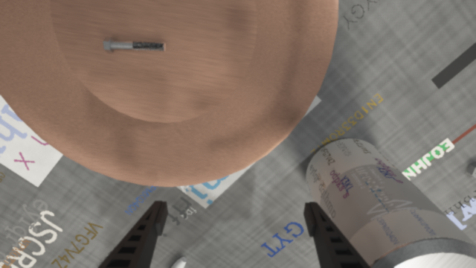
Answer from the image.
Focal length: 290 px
The range from the camera to the plate at 172,95 is 22 centimetres.
The bolt at 131,45 lies to the gripper's left.
In the gripper's frame, the bolt at 131,45 sits relative to its pointing line, up or down, at 7 centimetres up.
In its own frame, the gripper should go toward the plate at 172,95 by 5 centimetres to the left and 3 centimetres up.
Pointing the TCP at pixel 190,9 means moving it in the image up.
